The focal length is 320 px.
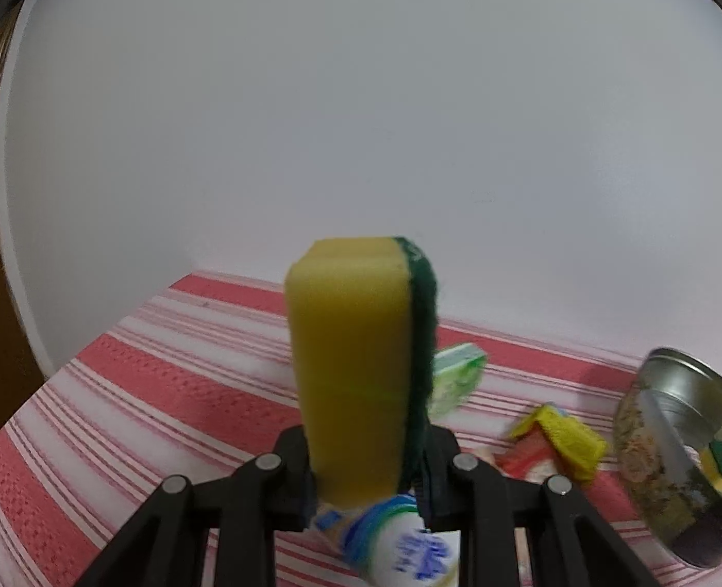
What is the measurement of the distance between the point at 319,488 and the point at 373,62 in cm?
37.2

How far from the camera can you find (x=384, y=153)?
1.077ft

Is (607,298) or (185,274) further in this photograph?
(185,274)

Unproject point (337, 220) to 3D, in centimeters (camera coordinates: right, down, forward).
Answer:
(-2.8, -8.7, 37.2)

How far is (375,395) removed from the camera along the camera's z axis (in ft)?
0.21

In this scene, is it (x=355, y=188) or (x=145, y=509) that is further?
(x=355, y=188)

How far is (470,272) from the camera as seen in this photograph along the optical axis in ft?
1.19

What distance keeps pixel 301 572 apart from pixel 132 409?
0.598 ft

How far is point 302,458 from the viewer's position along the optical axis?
0.262 ft

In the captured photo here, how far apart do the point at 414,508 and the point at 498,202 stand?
0.31 meters

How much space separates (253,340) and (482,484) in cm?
27.6

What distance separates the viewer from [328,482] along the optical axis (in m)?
0.08

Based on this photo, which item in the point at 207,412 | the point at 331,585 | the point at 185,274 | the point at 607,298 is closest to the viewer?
the point at 331,585

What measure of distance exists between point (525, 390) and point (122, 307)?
0.69 m

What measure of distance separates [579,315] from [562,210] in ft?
0.47

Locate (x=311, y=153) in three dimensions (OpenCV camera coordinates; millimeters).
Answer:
(-58, -164, 345)

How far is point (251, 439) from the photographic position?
0.644 ft

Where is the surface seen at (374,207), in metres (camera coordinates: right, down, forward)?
(0.015, -0.099, 0.356)

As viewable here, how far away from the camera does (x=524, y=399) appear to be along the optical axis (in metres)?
0.26

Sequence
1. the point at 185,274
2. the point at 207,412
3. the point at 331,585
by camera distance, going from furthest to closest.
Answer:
the point at 185,274, the point at 207,412, the point at 331,585

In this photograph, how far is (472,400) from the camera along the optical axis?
254mm

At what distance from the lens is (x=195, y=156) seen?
371mm

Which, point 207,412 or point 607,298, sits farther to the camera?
point 607,298
